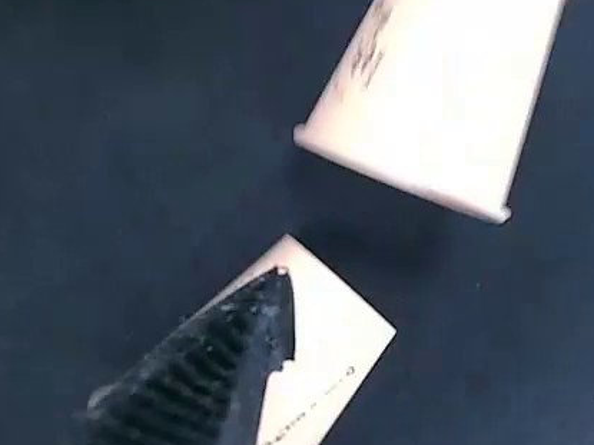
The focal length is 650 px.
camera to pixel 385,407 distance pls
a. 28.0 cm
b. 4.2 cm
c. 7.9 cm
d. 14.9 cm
a. 28.0 cm
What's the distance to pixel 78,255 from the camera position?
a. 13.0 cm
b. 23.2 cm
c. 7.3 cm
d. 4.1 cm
b. 23.2 cm
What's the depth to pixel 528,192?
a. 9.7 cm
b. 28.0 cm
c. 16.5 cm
b. 28.0 cm
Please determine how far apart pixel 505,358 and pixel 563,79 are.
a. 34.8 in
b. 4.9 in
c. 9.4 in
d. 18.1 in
b. 4.9 in
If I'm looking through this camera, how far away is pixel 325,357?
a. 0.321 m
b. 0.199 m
b. 0.199 m
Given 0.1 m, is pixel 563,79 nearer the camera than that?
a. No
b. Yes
a. No
